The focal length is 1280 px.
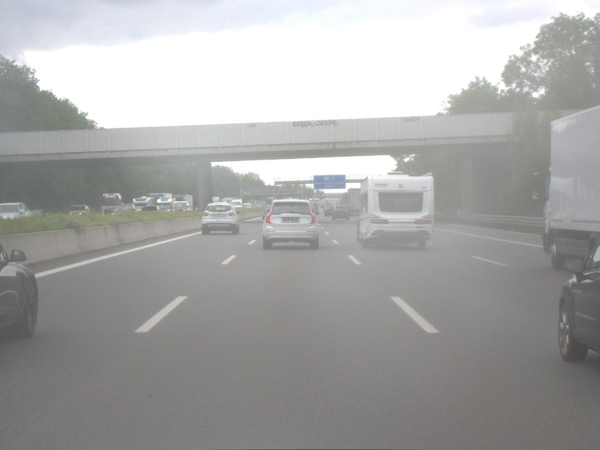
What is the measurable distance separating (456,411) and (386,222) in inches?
1309

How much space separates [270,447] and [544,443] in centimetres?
172

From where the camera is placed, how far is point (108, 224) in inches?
1741

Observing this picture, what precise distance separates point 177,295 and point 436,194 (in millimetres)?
22799

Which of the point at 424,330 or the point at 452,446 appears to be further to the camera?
the point at 424,330

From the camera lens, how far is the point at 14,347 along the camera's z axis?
13546mm

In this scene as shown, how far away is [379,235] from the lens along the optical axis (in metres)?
42.8

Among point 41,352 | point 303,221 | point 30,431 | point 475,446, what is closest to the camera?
point 475,446

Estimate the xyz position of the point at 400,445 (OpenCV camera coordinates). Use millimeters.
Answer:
(630, 1377, 8077)

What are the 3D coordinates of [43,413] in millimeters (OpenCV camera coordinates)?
(-1859, 1355, 9334)

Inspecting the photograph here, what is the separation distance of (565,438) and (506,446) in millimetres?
538

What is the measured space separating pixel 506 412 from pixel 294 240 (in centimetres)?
3356

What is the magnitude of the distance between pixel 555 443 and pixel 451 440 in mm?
666

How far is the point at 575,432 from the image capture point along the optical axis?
330 inches

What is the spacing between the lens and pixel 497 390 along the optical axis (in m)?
10.5

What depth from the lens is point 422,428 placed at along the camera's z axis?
8735 mm

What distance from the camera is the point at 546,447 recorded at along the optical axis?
806 centimetres

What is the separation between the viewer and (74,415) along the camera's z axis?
362 inches

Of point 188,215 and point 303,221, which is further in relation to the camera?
point 188,215

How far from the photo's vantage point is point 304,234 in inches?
1678

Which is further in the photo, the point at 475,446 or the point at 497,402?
the point at 497,402

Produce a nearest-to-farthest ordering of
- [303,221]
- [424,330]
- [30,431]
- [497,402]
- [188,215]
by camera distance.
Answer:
[30,431] < [497,402] < [424,330] < [303,221] < [188,215]

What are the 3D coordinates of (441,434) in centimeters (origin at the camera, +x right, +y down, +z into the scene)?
(93, 137, 844)
